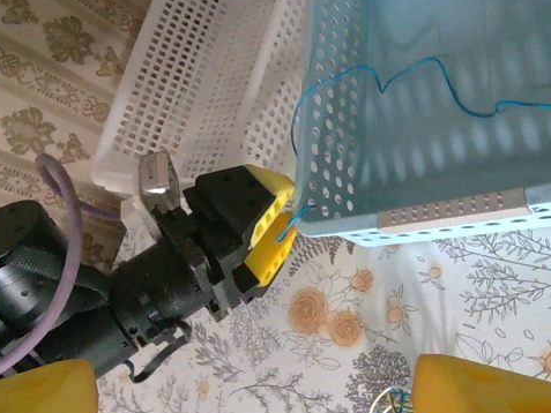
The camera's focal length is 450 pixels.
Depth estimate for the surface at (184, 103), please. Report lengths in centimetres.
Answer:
59.5 centimetres.
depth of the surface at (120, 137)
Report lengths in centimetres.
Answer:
54.5 centimetres.
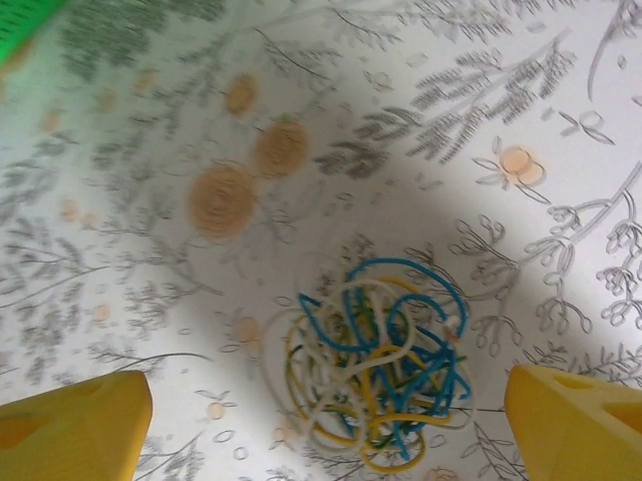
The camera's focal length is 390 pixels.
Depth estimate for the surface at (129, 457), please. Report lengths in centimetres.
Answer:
8.6 centimetres.
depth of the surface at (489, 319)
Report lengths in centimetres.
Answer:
15.2 centimetres.
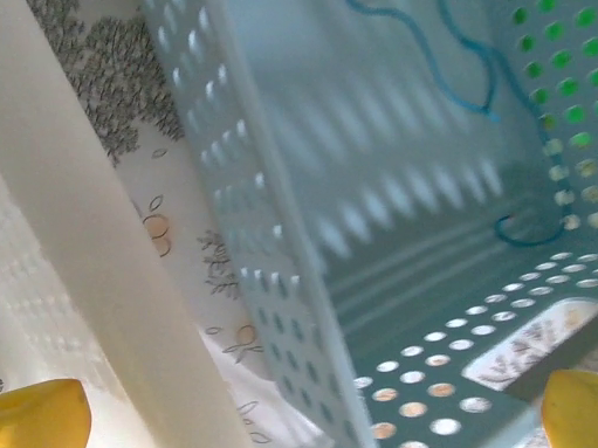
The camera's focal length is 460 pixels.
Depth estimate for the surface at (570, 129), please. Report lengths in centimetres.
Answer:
24.3 centimetres.
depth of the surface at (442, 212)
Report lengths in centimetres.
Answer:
24.2 centimetres.
